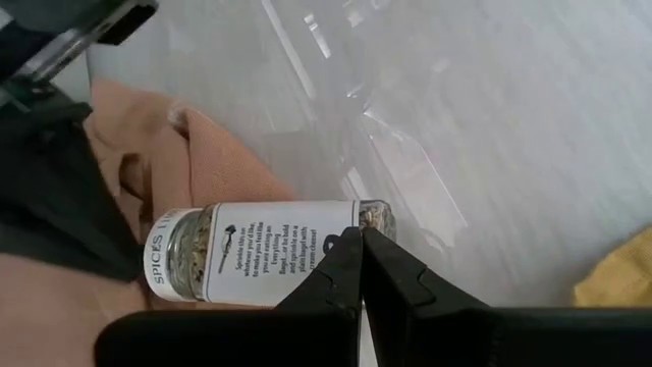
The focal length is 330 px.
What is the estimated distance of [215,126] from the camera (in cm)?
19.4

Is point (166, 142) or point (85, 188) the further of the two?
point (166, 142)

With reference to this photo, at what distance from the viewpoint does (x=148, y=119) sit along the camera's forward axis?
216 mm

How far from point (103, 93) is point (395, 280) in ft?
0.95

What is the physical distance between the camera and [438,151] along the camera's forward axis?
162 millimetres

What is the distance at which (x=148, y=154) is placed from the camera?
0.650 ft

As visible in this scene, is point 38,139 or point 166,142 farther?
point 166,142

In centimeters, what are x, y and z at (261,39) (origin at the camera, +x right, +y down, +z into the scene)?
(-4.8, -9.8, 22.3)

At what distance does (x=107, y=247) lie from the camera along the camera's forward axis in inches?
5.63

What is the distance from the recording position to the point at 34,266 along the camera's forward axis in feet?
0.72

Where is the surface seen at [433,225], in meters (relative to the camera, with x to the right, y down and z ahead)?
(0.048, 0.019, 0.155)

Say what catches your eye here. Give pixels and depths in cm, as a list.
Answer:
- jar (266, 256): 12.2 cm

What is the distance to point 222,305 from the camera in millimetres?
152

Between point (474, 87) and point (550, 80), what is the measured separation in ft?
0.10

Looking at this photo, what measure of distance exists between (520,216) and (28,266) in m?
0.30

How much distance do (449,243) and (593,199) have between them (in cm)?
5.9

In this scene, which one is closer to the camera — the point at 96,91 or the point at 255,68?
the point at 255,68

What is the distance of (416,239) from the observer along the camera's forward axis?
0.16 metres
